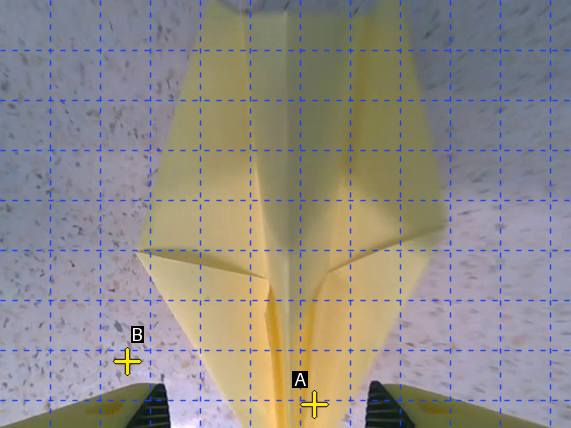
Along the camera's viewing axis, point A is 0.179 m out.
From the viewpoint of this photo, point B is 0.204 m away.
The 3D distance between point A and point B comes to 0.084 m.
